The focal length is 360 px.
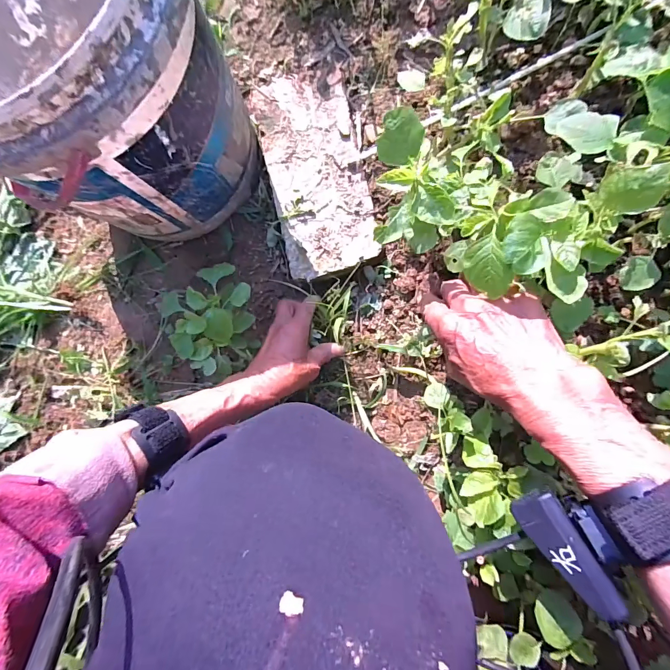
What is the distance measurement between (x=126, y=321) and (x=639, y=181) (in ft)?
1.71

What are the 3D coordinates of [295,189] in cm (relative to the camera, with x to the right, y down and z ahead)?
(-4.7, -17.4, 43.7)

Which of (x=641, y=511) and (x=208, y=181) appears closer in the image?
(x=641, y=511)

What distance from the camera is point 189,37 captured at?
0.921 feet

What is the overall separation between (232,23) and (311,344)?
0.45m

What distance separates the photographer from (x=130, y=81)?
23.9cm

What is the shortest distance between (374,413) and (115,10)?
42.5 cm

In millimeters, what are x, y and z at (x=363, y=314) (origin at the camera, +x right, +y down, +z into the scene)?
(37, -26, 468)

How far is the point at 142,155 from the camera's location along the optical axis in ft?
1.00

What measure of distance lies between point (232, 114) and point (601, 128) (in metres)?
0.33

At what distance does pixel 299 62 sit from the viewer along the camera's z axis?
0.47 m

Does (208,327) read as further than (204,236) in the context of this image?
No

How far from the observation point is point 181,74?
0.29 m

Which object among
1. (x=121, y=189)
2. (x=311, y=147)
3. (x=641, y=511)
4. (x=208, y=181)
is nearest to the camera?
(x=641, y=511)

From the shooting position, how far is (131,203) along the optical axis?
0.36 metres

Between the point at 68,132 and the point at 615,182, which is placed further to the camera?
the point at 68,132

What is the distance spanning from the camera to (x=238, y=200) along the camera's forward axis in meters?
0.47

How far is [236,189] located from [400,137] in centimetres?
26.5

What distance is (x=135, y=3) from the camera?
225 millimetres

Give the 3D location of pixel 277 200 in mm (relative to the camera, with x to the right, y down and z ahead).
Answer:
(-70, -163, 441)

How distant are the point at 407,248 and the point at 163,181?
0.879ft

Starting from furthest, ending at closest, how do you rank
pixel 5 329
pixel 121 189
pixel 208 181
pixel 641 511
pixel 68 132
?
pixel 5 329 > pixel 208 181 > pixel 121 189 > pixel 68 132 > pixel 641 511

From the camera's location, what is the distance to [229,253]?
479mm
